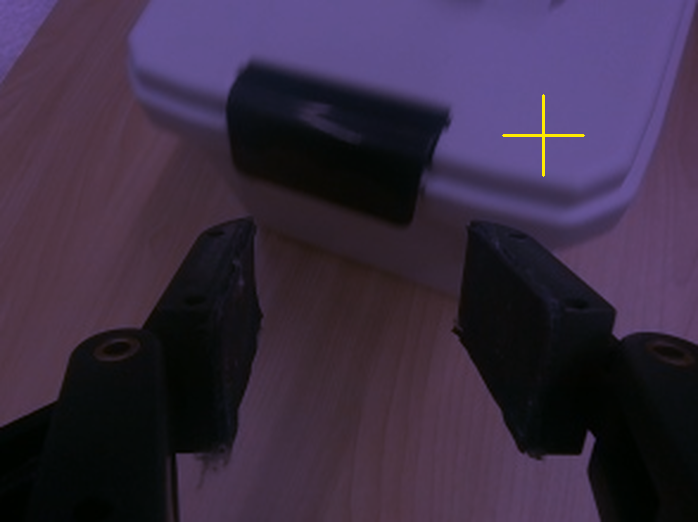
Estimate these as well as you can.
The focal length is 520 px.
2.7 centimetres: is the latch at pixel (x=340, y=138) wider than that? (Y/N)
Y
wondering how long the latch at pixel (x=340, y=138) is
Tip to tip, the latch at pixel (x=340, y=138) measures about 7.0 centimetres.
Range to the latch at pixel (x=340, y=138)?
Judging by eye, the latch at pixel (x=340, y=138) is 16.3 centimetres from the camera.
